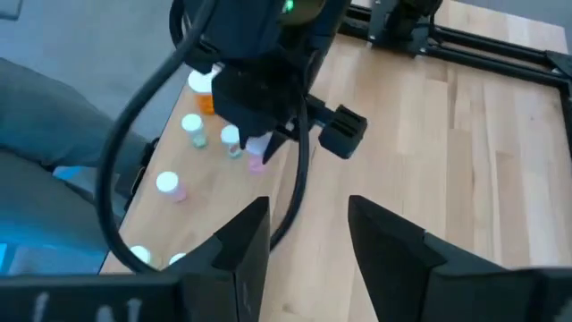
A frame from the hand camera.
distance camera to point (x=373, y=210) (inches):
4
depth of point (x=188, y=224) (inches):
16
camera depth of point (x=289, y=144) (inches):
18
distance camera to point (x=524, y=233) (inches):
19
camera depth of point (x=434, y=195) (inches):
20
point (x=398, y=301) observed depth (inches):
3
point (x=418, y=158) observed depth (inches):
21
